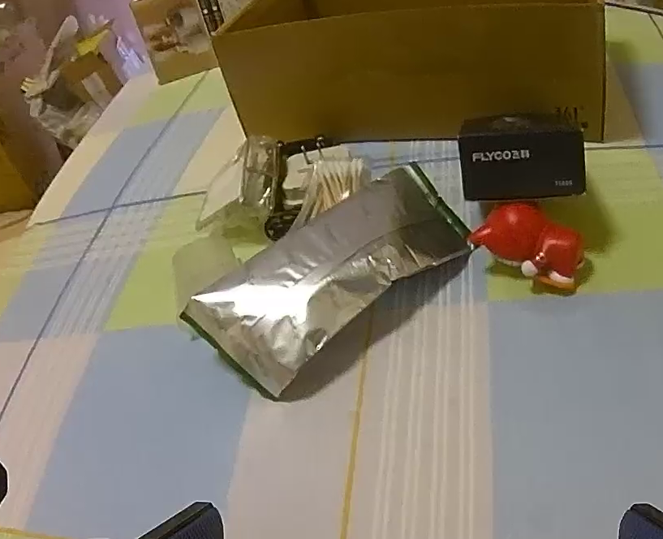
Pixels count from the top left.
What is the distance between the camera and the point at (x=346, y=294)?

Looks like 35.1 cm.

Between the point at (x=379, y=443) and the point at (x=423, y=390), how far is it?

About 4.1 cm.

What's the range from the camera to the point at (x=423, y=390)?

33.0 cm or so.

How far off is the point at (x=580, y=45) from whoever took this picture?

Looks like 41.6 cm.

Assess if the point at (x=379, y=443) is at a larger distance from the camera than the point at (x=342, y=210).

No

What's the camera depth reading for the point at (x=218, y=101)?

About 69.9 cm.

